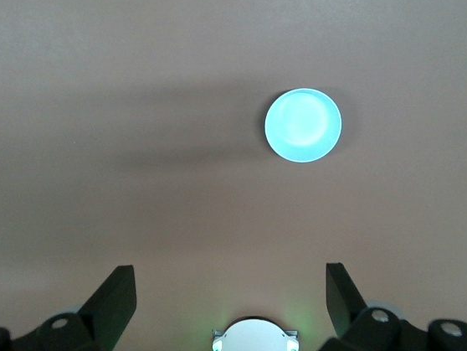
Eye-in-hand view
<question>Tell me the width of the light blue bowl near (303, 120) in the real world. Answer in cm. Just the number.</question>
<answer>12.3</answer>
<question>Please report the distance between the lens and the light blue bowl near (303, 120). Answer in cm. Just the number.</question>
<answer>55.1</answer>
